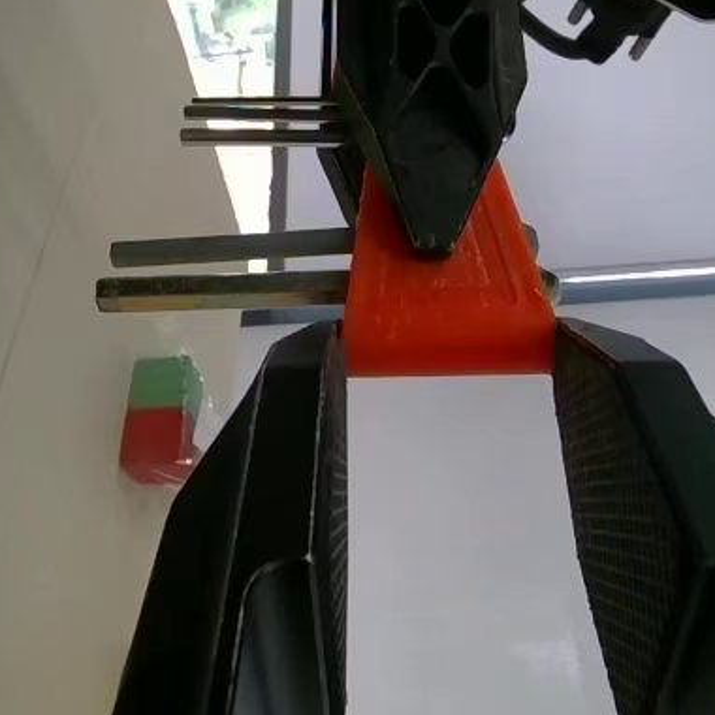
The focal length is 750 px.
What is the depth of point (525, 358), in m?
0.095
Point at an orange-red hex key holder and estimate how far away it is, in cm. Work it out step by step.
Pixel: (450, 281)
Opposite edges: (350, 270), (538, 267)
Apparent size = sqrt((538 - 350)^2 + (270 - 267)^2) = 188 px
Actual size ≈ 2.6 cm
Depth = focal length * actual size / apparent size = 750 * 2.6 / 188 = 10.4 cm
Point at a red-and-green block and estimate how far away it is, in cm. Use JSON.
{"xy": [158, 418], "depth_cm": 45.1}
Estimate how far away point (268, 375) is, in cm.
8.2
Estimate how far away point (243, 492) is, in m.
0.066
